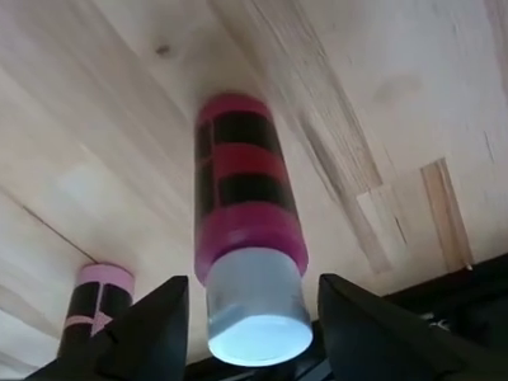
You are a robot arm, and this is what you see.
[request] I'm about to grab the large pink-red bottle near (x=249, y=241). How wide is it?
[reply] Around 1 in across.
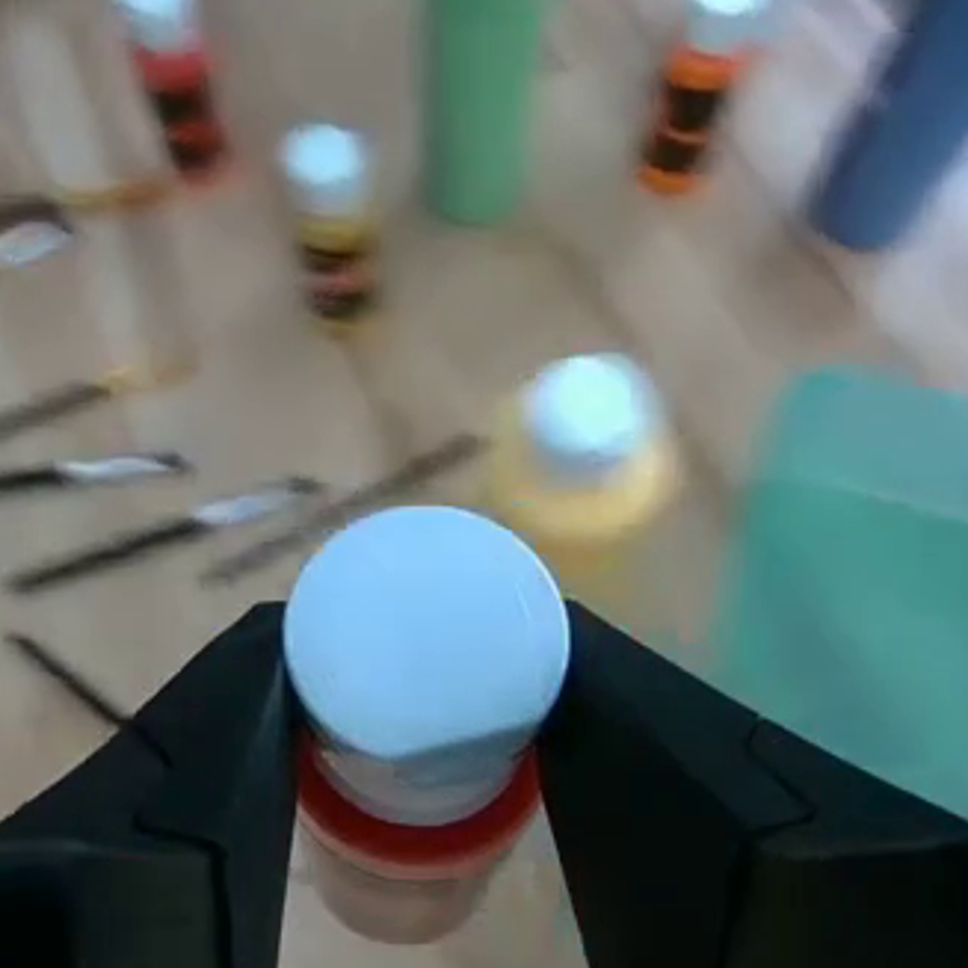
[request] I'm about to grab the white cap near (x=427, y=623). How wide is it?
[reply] Around 1 in across.
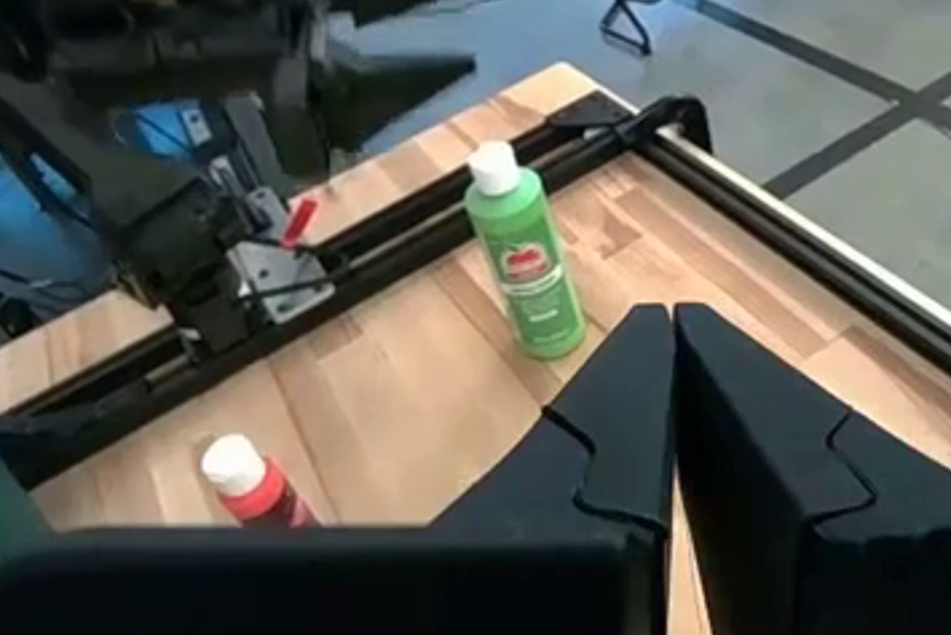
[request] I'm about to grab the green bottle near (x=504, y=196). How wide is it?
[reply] Around 2 in across.
